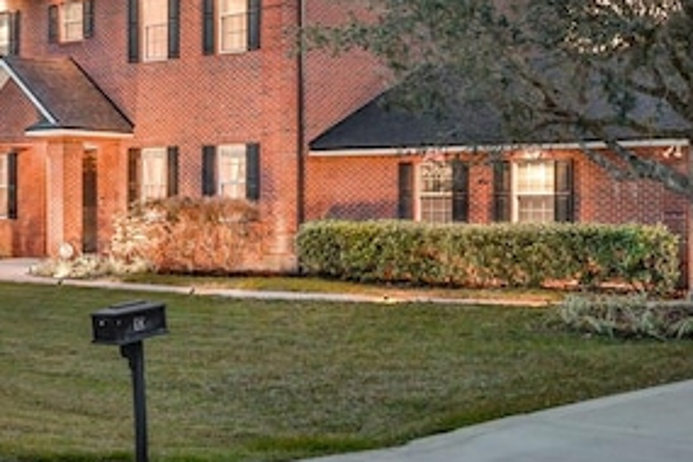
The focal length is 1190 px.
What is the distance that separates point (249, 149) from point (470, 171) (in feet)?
15.2

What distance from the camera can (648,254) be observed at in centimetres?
1827

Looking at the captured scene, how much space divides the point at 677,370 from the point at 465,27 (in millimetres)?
4210

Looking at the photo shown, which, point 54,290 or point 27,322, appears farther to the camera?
point 54,290

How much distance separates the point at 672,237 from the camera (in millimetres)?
18410

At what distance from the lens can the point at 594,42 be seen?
13677mm

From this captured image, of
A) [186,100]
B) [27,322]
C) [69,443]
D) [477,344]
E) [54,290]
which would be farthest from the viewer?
[186,100]

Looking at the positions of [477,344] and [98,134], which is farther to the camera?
[98,134]

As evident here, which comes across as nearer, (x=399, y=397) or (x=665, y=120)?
(x=399, y=397)

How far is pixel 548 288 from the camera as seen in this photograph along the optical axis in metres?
19.3

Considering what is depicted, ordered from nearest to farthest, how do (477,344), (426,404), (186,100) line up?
(426,404)
(477,344)
(186,100)

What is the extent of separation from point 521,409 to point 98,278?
13.9m

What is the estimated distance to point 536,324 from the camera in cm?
1520

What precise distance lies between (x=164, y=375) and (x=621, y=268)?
349 inches

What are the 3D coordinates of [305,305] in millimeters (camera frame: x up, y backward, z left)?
(-1116, -17975, 632)

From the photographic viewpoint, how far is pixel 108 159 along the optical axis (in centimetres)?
2554

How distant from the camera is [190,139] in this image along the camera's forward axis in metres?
24.3

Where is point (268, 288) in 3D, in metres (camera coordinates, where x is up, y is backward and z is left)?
(-0.98, -20.38, 1.34)

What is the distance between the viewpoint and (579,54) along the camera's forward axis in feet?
45.1

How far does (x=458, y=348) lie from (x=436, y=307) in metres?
3.85

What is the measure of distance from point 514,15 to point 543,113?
1.59 meters

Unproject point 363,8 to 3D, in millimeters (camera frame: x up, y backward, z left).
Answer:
(4401, -23521, -328)

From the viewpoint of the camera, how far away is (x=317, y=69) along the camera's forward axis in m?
23.3
